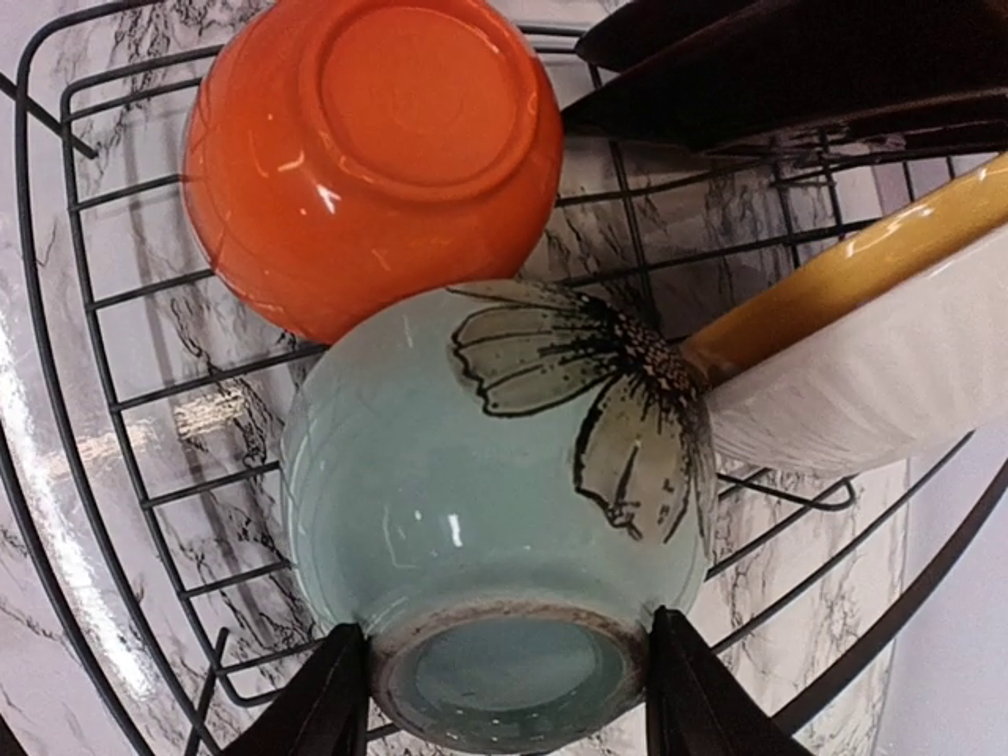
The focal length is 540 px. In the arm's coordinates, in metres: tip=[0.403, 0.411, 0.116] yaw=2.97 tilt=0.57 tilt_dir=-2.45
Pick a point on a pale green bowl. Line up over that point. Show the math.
Pale green bowl: at (498, 455)
Going straight down, the gripper lands at: (503, 645)
Error right in the picture ≈ -0.002 m
Error up in the picture ≈ 0.038 m
Picture right, in the arm's axes = (cos(yaw), sin(yaw)) = (cos(2.97), sin(2.97)) = (-0.985, 0.171)
Picture up, in the arm's axes = (-sin(yaw), cos(yaw)) = (-0.171, -0.985)
Move = error right × picture right + error up × picture up = -0.002 × (-0.985, 0.171) + 0.038 × (-0.171, -0.985) = (-0.005, -0.038) m
Goal = tip + move = (0.403, 0.411) + (-0.005, -0.038) = (0.398, 0.373) m
Distance to move = √((-0.005)² + (-0.038)²) = 0.038 m
Lined up to begin with (within 0.02 m)? 0.038 ≥ 0.02, so no
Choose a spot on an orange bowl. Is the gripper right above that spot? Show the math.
Orange bowl: at (375, 140)
Going straight down, the gripper lands at: (503, 645)
Error right in the picture ≈ -0.017 m
Error up in the picture ≈ 0.101 m
Picture right, in the arm's axes = (cos(yaw), sin(yaw)) = (cos(2.97), sin(2.97)) = (-0.985, 0.171)
Picture up, in the arm's axes = (-sin(yaw), cos(yaw)) = (-0.171, -0.985)
Move = error right × picture right + error up × picture up = -0.017 × (-0.985, 0.171) + 0.101 × (-0.171, -0.985) = (-0.001, -0.102) m
Goal = tip + move = (0.403, 0.411) + (-0.001, -0.102) = (0.402, 0.309) m
Distance to move = √((-0.001)² + (-0.102)²) = 0.102 m
Lined up (within 0.02 m)? 0.102 ≥ 0.02, so no
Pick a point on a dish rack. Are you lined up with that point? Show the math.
Dish rack: at (884, 630)
Going straight down, the gripper lands at: (503, 645)
Error right in the picture ≈ 0.135 m
Error up in the picture ≈ -0.037 m (as if seen from straight overhead; perspective puts the point's pixel above the landing spot)
Picture right, in the arm's axes = (cos(yaw), sin(yaw)) = (cos(2.97), sin(2.97)) = (-0.985, 0.171)
Picture up, in the arm's axes = (-sin(yaw), cos(yaw)) = (-0.171, -0.985)
Move = error right × picture right + error up × picture up = 0.135 × (-0.985, 0.171) + (-0.037) × (-0.171, -0.985) = (-0.127, 0.060) m
Goal = tip + move = (0.403, 0.411) + (-0.127, 0.060) = (0.276, 0.471) m
Distance to move = √((-0.127)² + 0.060²) = 0.140 m
Lined up (within 0.02 m)? 0.140 ≥ 0.02, so no
